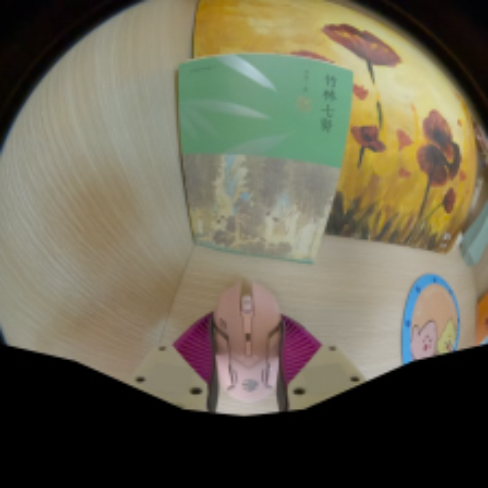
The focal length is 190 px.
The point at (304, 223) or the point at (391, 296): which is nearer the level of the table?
The point at (391, 296)

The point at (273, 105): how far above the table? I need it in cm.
About 17.7cm

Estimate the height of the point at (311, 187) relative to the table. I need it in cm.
About 10.1cm

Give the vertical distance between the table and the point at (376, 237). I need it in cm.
About 1.7cm

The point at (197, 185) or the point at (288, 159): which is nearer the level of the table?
The point at (197, 185)

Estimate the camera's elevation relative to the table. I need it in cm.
About 21.2cm

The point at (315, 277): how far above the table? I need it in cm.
About 0.0cm

